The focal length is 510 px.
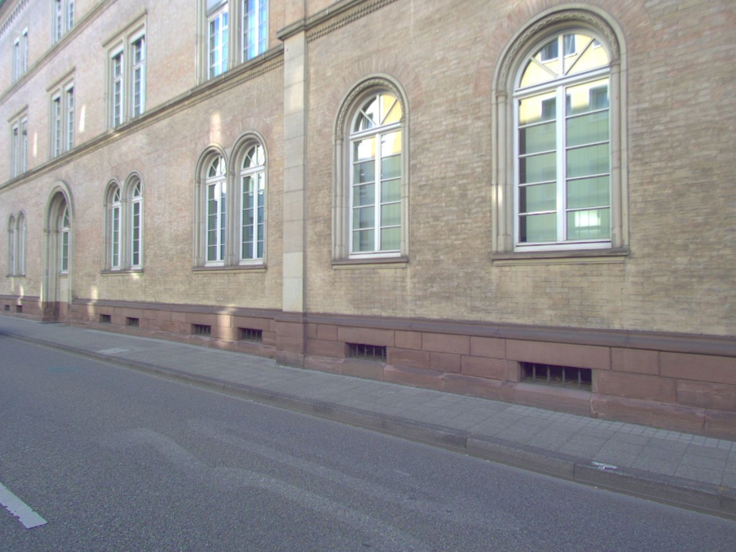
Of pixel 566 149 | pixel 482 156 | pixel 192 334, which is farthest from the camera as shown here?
pixel 192 334

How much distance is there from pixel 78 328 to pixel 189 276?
271 inches

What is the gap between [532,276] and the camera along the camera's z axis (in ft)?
20.6

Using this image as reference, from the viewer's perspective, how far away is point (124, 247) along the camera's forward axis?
46.8 feet

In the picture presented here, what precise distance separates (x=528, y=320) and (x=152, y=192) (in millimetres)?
10600

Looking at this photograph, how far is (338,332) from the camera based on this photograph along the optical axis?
8220mm

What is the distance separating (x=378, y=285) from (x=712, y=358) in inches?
164

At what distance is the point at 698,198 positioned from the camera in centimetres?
523

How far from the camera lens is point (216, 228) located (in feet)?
37.6

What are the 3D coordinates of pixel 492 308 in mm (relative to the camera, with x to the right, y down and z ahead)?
(1577, 401, 6615)

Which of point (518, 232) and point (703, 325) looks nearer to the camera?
point (703, 325)

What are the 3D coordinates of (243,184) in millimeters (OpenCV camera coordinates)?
(-2762, -1955, 10965)

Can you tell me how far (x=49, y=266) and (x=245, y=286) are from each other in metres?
12.6

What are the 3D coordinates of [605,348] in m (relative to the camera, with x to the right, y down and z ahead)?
(2.54, 0.76, 5.66)

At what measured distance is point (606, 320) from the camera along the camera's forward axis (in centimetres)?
578

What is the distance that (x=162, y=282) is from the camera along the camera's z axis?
12.7 m

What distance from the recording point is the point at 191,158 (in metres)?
11.8

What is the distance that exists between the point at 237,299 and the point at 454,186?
562cm

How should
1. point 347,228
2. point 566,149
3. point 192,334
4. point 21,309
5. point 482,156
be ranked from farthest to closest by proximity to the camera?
point 21,309 → point 192,334 → point 347,228 → point 482,156 → point 566,149

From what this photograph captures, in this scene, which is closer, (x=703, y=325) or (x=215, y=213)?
(x=703, y=325)

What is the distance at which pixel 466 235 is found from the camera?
685 cm

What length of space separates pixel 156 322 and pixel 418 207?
27.6 feet

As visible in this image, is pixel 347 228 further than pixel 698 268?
Yes
